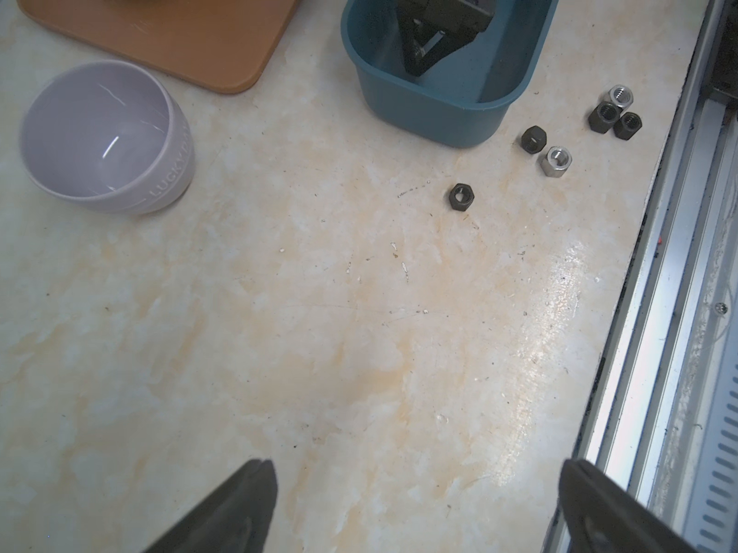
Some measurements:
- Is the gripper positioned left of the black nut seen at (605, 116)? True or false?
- True
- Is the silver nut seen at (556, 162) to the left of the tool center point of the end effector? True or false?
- False
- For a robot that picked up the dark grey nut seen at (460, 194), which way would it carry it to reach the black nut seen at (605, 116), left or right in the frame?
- Right
